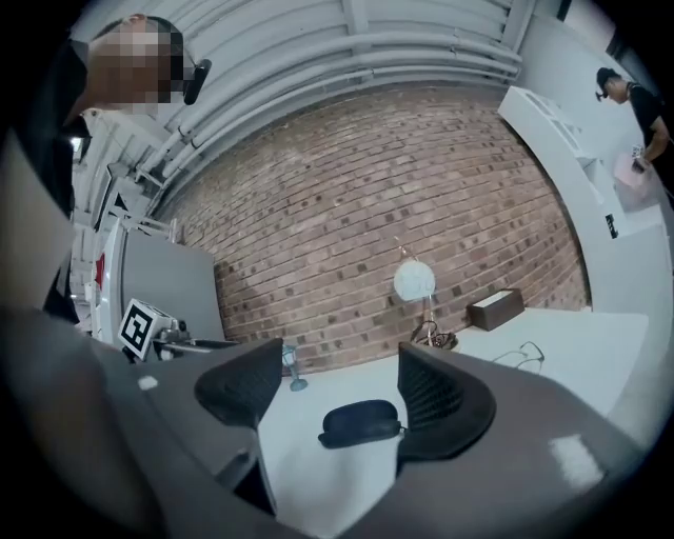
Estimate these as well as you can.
**depth from camera for point (474, 247)
(in metres)**
0.61 m.

**Distance of point (459, 217) from the lens, in metres?**
0.64 m.

**Need depth of point (235, 273) from the camera. (in metres)**
0.83 m.

**checking depth order, point (198, 245) or point (445, 184) nearer the camera?**
Point (445, 184).

**Between point (235, 273) and point (198, 245), what's the distance, in metres?**
0.49 m.

**How far does the camera sit from point (266, 296), in metres?**
0.77 m.

**How far from the camera would you say point (455, 174) is, in metres?**
0.68 m.

